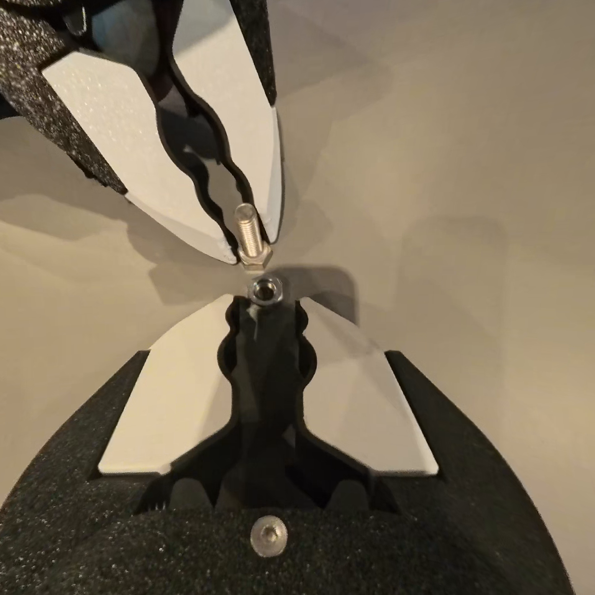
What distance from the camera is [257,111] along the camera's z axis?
0.128 meters

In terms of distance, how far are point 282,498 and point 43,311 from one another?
0.143 meters

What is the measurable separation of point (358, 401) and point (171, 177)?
10.8 cm

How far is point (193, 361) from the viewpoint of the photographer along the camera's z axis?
85mm

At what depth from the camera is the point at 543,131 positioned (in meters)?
0.207

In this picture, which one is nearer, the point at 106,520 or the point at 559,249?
the point at 106,520

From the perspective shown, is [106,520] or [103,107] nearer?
[106,520]

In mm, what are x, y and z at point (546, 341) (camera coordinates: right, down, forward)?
(115, 22, 157)

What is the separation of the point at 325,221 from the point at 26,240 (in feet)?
0.524

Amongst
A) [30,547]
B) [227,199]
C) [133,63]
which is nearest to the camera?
[30,547]

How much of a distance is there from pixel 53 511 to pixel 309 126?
21.0 centimetres

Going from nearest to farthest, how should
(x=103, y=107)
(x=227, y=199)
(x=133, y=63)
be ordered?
1. (x=103, y=107)
2. (x=133, y=63)
3. (x=227, y=199)

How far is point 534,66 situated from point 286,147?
171mm

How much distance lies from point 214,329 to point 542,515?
0.151 m

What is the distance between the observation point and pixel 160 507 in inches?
2.26

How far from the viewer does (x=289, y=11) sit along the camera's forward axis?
235 millimetres

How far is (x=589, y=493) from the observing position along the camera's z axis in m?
0.132

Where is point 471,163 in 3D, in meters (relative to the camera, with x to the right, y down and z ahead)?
(0.096, -0.074, 0.194)

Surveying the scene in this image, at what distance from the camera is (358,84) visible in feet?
0.697

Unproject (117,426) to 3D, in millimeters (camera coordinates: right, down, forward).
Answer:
(-41, 30, 64)

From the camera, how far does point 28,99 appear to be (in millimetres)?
98

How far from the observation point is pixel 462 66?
0.735 feet
